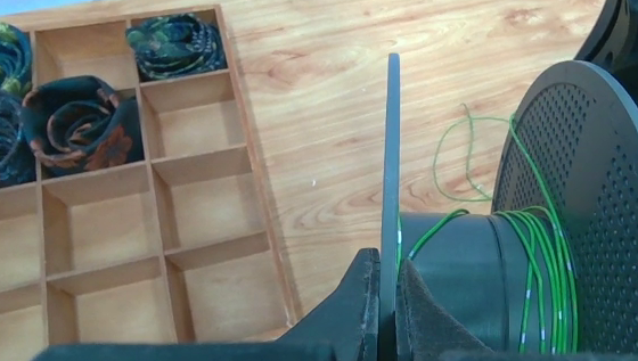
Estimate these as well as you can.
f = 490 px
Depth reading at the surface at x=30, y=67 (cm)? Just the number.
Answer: 48.0
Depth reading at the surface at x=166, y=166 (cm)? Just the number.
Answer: 44.9
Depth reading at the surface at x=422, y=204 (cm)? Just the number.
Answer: 47.3
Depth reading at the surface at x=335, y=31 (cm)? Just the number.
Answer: 57.8
